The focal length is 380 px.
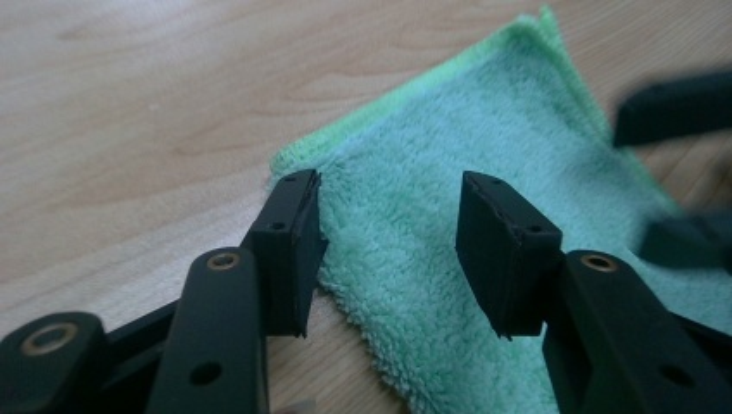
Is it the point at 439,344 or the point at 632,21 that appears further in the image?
the point at 632,21

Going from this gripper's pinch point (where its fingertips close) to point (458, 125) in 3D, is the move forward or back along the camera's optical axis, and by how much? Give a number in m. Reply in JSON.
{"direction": "forward", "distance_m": 0.020}

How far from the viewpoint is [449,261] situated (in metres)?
0.104

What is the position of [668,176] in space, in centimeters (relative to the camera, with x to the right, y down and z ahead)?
(13.0, -1.3, 16.0)

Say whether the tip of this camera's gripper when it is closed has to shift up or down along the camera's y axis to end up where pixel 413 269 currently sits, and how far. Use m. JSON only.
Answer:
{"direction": "down", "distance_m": 0.022}

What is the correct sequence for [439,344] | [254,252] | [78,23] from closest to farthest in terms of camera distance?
[254,252] → [439,344] → [78,23]

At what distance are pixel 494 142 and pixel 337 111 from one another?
56mm

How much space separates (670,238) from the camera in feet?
0.310

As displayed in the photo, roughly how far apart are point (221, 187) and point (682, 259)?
129 millimetres

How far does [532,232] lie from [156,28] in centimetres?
13.7

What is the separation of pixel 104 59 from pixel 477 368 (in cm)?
14.6

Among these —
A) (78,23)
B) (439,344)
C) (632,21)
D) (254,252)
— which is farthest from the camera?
(632,21)

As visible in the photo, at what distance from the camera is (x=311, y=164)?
10.5cm

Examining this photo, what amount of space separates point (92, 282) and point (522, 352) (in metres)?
0.114

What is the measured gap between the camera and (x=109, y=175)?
0.107 m

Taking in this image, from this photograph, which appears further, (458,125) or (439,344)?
(458,125)

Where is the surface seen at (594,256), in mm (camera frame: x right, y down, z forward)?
(44, 9, 71)

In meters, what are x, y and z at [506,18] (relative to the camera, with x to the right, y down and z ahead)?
(0.066, -0.089, 0.175)

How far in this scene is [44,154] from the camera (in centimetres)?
10.5

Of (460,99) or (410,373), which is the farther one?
(460,99)

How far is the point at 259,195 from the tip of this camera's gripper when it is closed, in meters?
0.038

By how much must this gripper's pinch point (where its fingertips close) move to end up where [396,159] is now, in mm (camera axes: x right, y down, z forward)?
(4, -10, 5)

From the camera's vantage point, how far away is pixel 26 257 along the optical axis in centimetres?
9.5

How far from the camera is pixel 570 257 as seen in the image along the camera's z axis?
7.1cm

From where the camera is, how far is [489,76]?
0.471 ft

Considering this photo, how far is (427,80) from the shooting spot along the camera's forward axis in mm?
133

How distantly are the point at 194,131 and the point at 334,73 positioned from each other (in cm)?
5.4
